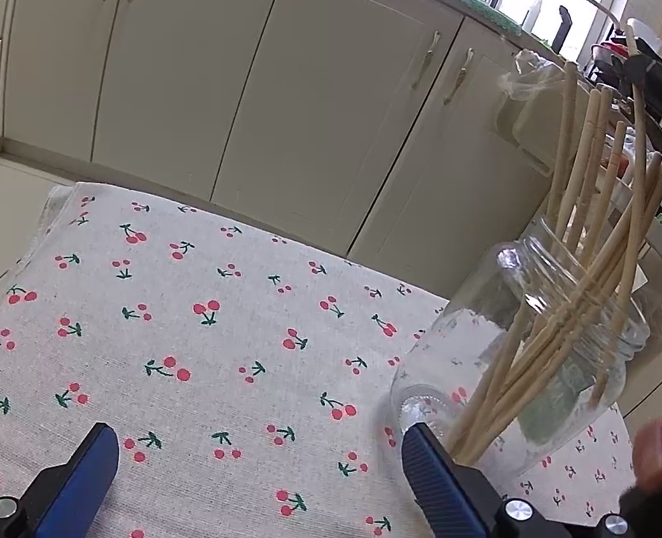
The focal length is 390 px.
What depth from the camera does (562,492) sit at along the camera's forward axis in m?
0.195

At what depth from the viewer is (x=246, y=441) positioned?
141 millimetres

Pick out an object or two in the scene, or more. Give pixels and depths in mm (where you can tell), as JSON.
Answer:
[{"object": "clear glass jar", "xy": [573, 322]}, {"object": "cherry-print tablecloth", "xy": [198, 392], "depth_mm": 149}]

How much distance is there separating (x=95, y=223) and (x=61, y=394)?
11.4cm

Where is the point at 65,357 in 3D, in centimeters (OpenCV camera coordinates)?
(-10.6, 3.4, 12.8)

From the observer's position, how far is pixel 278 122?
2.760 feet

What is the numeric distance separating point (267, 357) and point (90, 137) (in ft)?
3.292

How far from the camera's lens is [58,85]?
0.781m

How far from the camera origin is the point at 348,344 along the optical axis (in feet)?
0.702

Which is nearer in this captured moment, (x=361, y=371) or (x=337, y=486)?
(x=337, y=486)

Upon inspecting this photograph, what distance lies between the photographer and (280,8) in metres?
0.696

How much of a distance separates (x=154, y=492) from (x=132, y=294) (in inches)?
3.88

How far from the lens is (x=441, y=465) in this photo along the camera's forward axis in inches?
3.62

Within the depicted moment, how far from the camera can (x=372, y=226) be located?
3.160 ft

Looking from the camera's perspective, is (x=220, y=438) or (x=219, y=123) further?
(x=219, y=123)

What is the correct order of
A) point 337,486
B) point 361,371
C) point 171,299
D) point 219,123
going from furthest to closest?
point 219,123
point 361,371
point 171,299
point 337,486

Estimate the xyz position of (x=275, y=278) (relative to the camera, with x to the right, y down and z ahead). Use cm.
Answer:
(-3.3, 0.6, 22.9)

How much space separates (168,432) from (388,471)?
9.9cm
